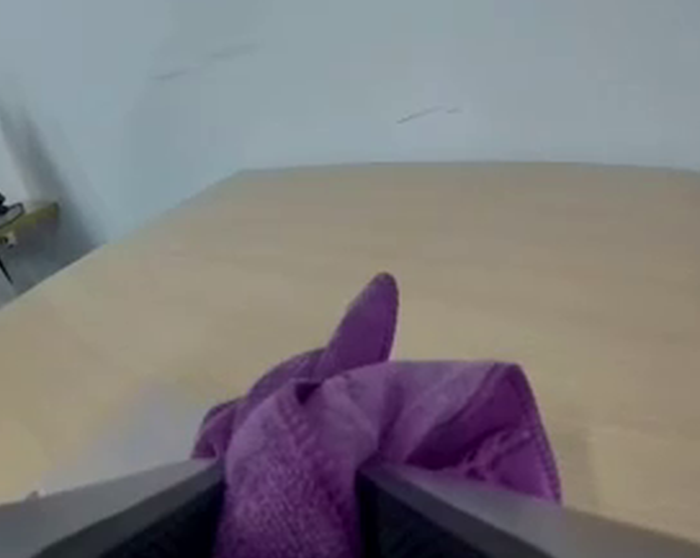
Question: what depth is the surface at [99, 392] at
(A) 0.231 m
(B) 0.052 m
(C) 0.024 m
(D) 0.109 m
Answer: (A)

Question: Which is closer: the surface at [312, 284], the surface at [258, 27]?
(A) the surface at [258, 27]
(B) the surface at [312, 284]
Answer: (B)

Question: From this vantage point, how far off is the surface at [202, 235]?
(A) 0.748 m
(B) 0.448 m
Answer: (B)

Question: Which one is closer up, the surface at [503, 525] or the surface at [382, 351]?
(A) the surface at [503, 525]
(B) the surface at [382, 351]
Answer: (A)

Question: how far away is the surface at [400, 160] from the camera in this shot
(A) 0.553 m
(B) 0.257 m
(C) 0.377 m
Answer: (A)

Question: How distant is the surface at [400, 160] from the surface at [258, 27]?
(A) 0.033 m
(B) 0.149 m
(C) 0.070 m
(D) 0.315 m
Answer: (D)

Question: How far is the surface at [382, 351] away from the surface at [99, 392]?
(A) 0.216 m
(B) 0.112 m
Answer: (A)

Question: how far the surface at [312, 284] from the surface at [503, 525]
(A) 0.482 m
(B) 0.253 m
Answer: (B)

